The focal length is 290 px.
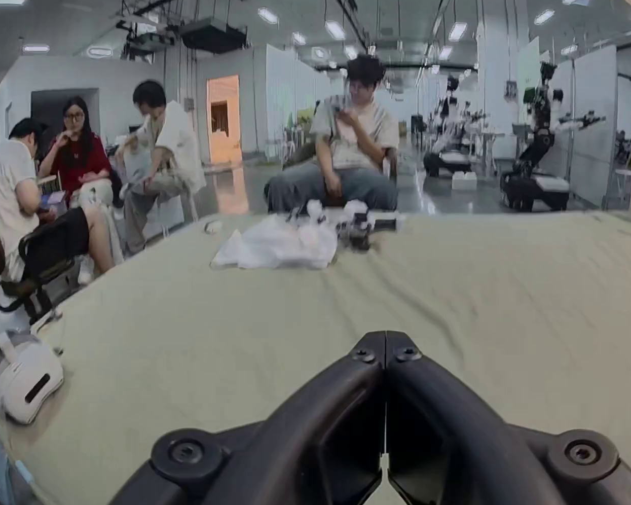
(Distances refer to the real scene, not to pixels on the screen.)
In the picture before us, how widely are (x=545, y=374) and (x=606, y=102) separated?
10.186 feet

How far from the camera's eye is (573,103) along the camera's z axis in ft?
6.821

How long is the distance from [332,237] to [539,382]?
0.593 meters

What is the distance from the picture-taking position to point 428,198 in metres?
2.967

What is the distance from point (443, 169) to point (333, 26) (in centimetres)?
517.7

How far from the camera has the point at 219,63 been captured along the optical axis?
622.4 cm

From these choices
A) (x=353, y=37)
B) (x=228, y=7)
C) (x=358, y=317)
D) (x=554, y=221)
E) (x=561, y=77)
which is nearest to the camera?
(x=358, y=317)

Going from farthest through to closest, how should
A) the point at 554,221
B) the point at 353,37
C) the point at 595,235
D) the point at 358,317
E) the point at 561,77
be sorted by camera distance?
the point at 353,37 → the point at 561,77 → the point at 554,221 → the point at 595,235 → the point at 358,317

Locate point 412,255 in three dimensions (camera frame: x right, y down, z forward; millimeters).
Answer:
(249, 12, 717)

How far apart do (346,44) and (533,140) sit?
6.643 metres

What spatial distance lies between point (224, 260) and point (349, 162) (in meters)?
0.932

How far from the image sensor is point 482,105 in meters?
4.512

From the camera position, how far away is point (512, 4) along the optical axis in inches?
129.78

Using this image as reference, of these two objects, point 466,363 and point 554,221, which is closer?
point 466,363

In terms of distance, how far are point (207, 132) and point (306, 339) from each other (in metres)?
7.861

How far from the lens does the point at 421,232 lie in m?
0.851

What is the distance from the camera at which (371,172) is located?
1.301 meters

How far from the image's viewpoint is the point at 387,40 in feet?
20.693

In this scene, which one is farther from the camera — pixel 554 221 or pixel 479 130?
pixel 479 130

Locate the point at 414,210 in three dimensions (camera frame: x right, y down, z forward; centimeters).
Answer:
(95.1, -39.6, 262.8)

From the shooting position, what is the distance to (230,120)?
22.550 feet

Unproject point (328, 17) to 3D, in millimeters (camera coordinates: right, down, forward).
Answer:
(-11, -5976, 5773)

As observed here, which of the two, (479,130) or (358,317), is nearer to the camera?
(358,317)
